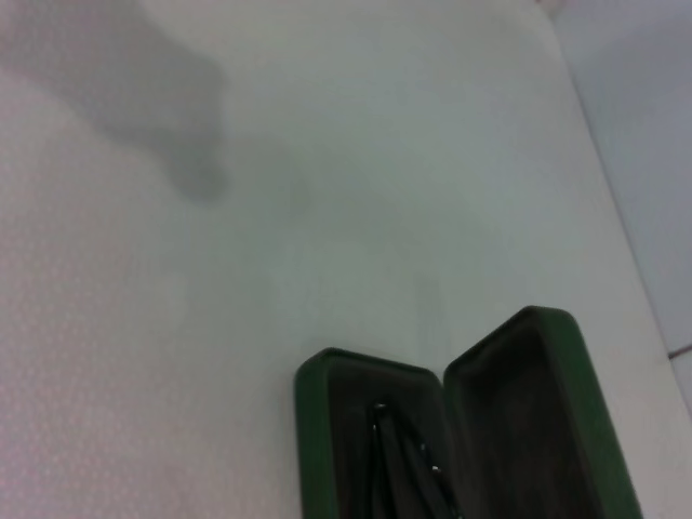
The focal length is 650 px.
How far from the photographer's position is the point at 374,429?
0.214m

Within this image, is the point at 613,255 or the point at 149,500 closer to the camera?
the point at 149,500

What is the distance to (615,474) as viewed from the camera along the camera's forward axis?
0.621ft

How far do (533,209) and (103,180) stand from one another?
0.283 metres

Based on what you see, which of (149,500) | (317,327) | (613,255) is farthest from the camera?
(613,255)

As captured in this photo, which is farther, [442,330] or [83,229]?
[442,330]

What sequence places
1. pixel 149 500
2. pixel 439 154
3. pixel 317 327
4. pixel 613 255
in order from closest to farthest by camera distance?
1. pixel 149 500
2. pixel 317 327
3. pixel 439 154
4. pixel 613 255

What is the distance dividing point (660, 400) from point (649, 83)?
0.246m

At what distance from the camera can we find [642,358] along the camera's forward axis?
1.381 ft

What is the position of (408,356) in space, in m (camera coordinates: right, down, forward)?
(0.022, 0.039, 0.266)

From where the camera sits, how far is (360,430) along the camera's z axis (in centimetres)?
21.3

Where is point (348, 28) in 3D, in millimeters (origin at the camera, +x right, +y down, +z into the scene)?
(-2, -127, 358)

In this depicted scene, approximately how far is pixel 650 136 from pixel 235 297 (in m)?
0.392

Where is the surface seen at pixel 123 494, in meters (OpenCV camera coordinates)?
(-0.058, 0.060, 0.169)

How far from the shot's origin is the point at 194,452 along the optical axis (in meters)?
0.186

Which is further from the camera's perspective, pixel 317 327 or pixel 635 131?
pixel 635 131

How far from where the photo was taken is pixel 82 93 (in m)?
0.216

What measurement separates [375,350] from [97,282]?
109mm

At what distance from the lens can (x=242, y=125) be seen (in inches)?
10.32

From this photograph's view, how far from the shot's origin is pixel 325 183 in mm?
282

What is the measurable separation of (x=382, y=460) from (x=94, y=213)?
0.117 m

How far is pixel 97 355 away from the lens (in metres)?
0.180

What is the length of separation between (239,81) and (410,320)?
12.3 cm
